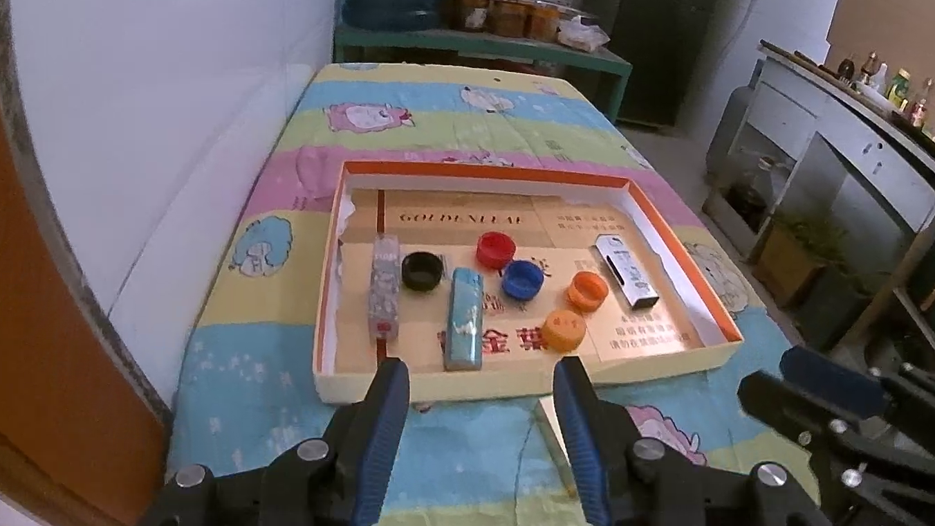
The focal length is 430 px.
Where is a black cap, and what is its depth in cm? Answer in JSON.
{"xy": [421, 270], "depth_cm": 31.0}
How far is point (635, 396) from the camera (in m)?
0.265
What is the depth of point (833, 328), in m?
0.972
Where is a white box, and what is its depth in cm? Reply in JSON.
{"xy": [629, 272], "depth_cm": 34.2}
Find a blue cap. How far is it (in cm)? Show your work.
Position in the image: (521, 277)
Edge pixels: (510, 299), (532, 261)
Size in pixels = √((532 - 510)² + (299 - 261)²) = 44 px
True size ≈ 3.4 cm
Depth = focal length · true size / size in pixels = 430 · 3.4 / 44 = 33.2 cm
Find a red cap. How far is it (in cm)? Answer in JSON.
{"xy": [496, 250], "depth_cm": 33.9}
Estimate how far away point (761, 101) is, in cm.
123.2
